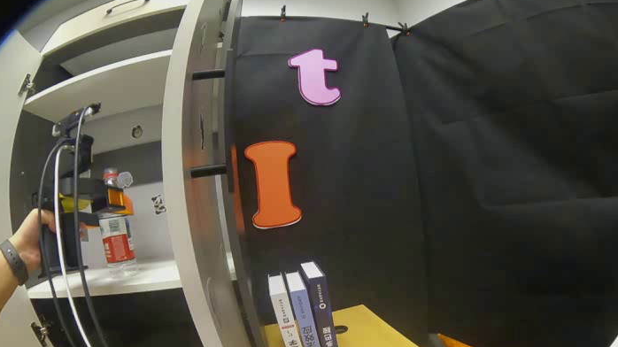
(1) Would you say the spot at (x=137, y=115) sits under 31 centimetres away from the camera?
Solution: No
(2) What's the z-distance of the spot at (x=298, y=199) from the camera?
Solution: Maybe 89.5 centimetres.
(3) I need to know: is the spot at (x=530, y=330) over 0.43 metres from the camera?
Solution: Yes
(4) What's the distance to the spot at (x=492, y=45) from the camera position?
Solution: Roughly 74.9 centimetres from the viewpoint.
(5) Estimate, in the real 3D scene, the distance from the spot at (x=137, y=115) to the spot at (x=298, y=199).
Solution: Approximately 58.2 centimetres.
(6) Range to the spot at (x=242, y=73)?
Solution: Approximately 91.8 centimetres.
